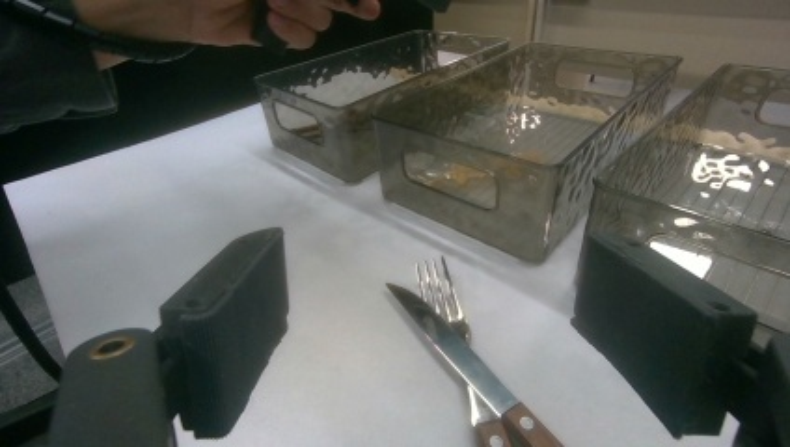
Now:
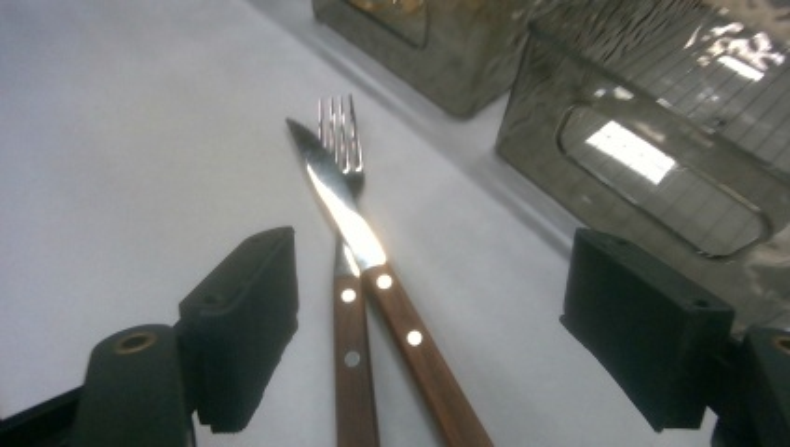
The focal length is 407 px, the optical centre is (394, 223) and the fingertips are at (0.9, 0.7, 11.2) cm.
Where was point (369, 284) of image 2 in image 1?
[512, 426]
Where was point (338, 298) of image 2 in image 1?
[486, 446]
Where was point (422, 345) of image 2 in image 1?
out of view
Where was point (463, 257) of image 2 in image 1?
[586, 389]
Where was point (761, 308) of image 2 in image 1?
out of view
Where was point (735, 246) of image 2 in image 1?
out of view
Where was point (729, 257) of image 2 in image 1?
out of view
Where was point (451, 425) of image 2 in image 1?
out of view
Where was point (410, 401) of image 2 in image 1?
out of view
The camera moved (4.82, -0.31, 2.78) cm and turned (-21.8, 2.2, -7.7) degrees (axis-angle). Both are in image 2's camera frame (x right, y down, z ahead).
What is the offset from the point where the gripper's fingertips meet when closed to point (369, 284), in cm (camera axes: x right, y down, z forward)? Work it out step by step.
In image 1: (512, 426)
Lens distortion: small
With the camera's turn undone = (512, 426) rotated by (21.8, -2.2, 7.7) degrees = (468, 267)
Parallax in x = 468 - 369 = 99 px
Pixels from centre = 468 - 394 = 74 px
Depth = (focal length · move right - pixels from centre · move ahead) / parallax = (407 · 4.82 - 74 · 2.78) / 99 = (1961.74 - 205.72) / 99 = 1756.02 / 99 = 17.7 cm
Right of the camera = (x - centre x) · depth / focal length = (369 - 394) · 17.7 / 407 = -1.1 cm
Down from the camera = (y - centre y) · depth / focal length = (284 - 223) · 17.7 / 407 = 2.7 cm
From the fingertips = (right, down, depth) - fingertips = (-1.1, 2.7, 17.7) - (0.9, 0.7, 11.2) = (-2.0, 2.0, 6.5) cm
Would the fingertips close on that exact spot? no
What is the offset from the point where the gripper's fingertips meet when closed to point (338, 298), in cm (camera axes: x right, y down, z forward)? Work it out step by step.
In image 1: (486, 446)
Lens distortion: small
With the camera's turn undone = (486, 446) rotated by (21.8, -2.2, 7.7) degrees = (442, 280)
Parallax in x = 442 - 338 = 104 px
Pixels from centre = 442 - 394 = 48 px
Depth = (focal length · move right - pixels from centre · move ahead) / parallax = (407 · 4.82 - 48 · 2.78) / 104 = (1961.74 - 133.44) / 104 = 1828.3 / 104 = 17.6 cm
Right of the camera = (x - centre x) · depth / focal length = (338 - 394) · 17.6 / 407 = -2.4 cm
Down from the camera = (y - centre y) · depth / focal length = (298 - 223) · 17.6 / 407 = 3.2 cm
From the fingertips = (right, down, depth) - fingertips = (-2.4, 3.2, 17.6) - (0.9, 0.7, 11.2) = (-3.3, 2.5, 6.4) cm
Would the fingertips close on that exact spot? no
